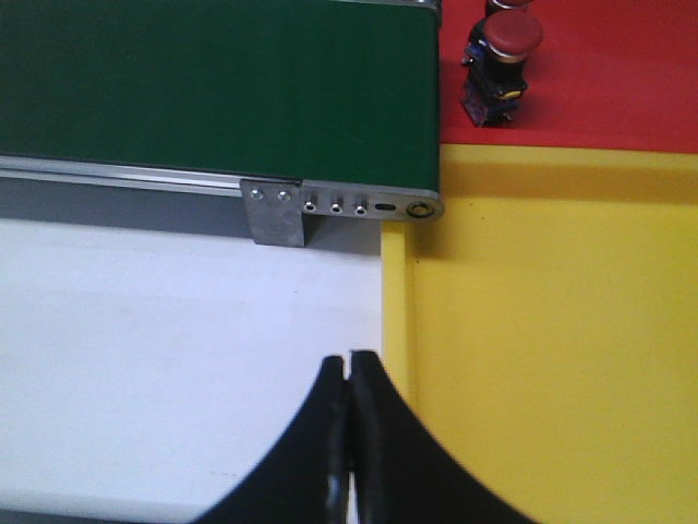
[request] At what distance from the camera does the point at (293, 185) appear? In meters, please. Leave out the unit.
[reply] 0.296
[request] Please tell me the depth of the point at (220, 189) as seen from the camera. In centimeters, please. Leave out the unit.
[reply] 30.5
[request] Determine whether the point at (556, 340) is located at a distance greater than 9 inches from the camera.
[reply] yes
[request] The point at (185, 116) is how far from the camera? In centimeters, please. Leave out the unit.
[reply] 31.4
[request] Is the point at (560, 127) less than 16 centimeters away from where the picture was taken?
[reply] no
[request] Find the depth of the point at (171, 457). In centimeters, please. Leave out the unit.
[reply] 29.2
